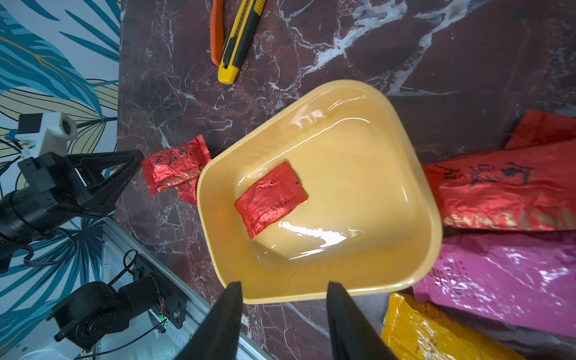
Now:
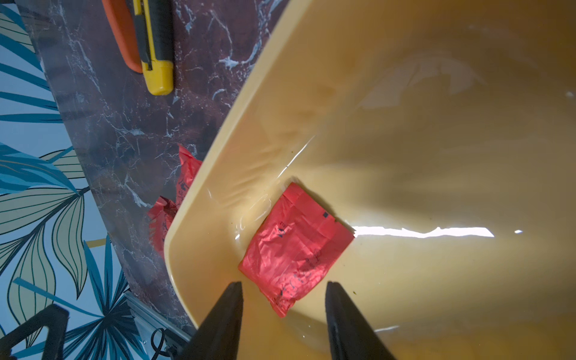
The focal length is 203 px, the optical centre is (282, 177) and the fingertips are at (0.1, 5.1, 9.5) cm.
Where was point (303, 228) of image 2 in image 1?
[283, 186]
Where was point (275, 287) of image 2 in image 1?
[257, 214]
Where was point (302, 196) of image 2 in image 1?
[288, 170]
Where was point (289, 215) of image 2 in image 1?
[278, 177]
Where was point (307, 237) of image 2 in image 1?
[284, 191]
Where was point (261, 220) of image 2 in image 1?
[259, 178]
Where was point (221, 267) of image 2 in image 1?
[222, 202]
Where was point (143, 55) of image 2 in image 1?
[225, 58]
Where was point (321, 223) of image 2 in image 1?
[293, 187]
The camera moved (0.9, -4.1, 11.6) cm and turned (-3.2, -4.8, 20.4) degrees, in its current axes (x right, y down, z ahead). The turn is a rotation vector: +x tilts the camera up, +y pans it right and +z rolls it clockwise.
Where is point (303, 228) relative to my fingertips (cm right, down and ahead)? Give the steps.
Same point in image 1: (283, 186)
Lens distortion: small
Corrected for the turn = (283, 186) rotated by (3.2, 4.8, -20.4) degrees = (301, 171)
Parallax in y = 171 - 228 = -57 px
Pixels from centre = 171 - 177 = -6 px
Depth = (focal length * move down - pixels from centre * move ahead) / parallax = (203 * (-4.1) - (-6) * 11.6) / (-57) = (-832.3 - (-69.6)) / (-57) = -762.7 / (-57) = 13.4 cm
Right of the camera ≈ 1.4 cm
Down from the camera ≈ 3.2 cm
Offset = (right, down, depth) - fingertips = (1.4, 3.2, 13.4) - (0.1, 5.1, 9.5) = (1.3, -1.9, 3.9) cm
Between the fingers? no
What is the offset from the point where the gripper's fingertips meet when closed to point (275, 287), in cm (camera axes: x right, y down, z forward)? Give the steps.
Same point in image 1: (257, 214)
Lens distortion: small
Corrected for the turn = (257, 214) rotated by (3.2, 4.8, -20.4) degrees = (286, 206)
Parallax in y = 206 - 287 = -81 px
Pixels from centre = 206 - 177 = 29 px
Depth = (focal length * move down - pixels from centre * move ahead) / parallax = (203 * (-4.1) - 29 * 11.6) / (-81) = (-832.3 - 336.4) / (-81) = -1168.7 / (-81) = 14.4 cm
Right of the camera ≈ -0.5 cm
Down from the camera ≈ 7.3 cm
Offset = (right, down, depth) - fingertips = (-0.5, 7.3, 14.4) - (0.1, 5.1, 9.5) = (-0.6, 2.2, 4.9) cm
Between the fingers? no
